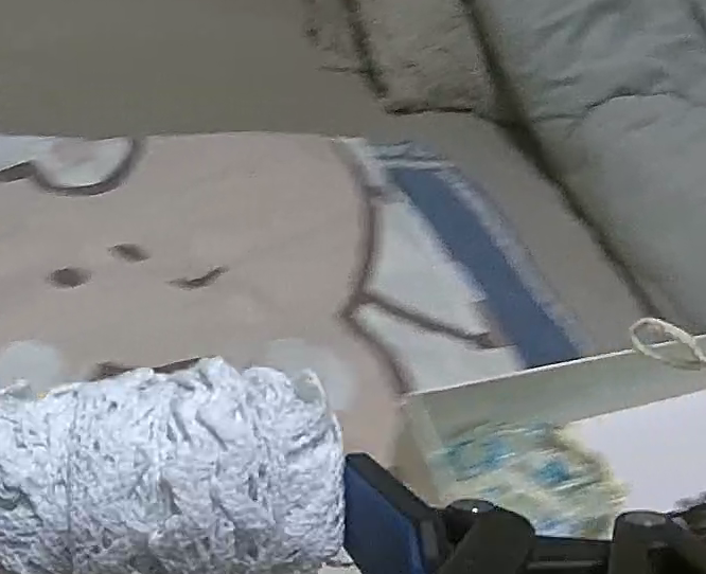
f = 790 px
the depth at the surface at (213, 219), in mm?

545 millimetres

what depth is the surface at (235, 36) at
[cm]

86.1 centimetres

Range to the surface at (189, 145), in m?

0.598 metres

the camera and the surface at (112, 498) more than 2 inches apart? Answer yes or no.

Yes

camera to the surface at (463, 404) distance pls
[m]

0.408 metres

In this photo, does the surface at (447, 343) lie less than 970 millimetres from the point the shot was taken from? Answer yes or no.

Yes

